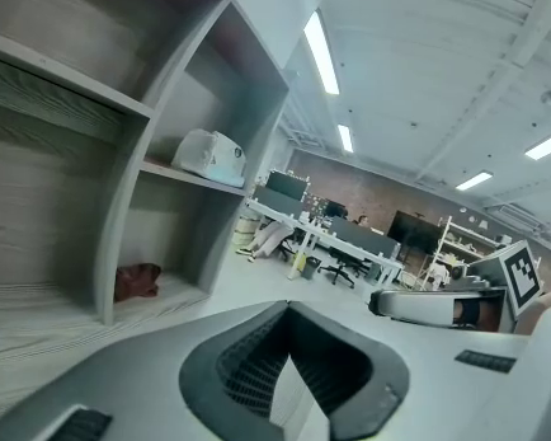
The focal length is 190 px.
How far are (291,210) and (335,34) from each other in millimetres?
2237

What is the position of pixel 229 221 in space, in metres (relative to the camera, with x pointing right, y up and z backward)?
(-0.111, -0.004, -0.456)

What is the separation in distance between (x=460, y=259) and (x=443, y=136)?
121.21 inches

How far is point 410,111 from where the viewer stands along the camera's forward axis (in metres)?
2.141

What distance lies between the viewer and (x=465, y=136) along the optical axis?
72.37 inches

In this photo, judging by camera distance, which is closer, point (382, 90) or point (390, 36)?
point (390, 36)

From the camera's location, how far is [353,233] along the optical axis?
222.8 cm

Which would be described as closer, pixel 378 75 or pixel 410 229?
pixel 378 75

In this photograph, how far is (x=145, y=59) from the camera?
22.8 centimetres

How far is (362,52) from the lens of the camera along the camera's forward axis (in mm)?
1562

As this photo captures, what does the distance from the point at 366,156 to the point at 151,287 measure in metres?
5.046

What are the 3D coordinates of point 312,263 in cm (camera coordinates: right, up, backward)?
(54.5, -64.4, -276.7)

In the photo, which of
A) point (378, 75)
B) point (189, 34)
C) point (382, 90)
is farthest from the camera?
point (382, 90)

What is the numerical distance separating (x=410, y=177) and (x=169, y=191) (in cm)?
510.8

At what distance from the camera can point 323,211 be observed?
2.719m

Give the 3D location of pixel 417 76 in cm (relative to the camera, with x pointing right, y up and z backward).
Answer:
(162.5, 163.9, -149.8)

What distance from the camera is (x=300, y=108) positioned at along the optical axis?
11.237 feet

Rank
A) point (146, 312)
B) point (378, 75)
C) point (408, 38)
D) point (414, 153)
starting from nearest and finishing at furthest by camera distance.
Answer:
point (146, 312) < point (408, 38) < point (378, 75) < point (414, 153)

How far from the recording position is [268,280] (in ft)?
7.642

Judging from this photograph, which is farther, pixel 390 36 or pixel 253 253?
pixel 253 253

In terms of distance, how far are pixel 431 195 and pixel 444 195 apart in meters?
0.380

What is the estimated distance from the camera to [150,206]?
0.384 meters

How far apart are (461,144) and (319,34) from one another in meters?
2.780
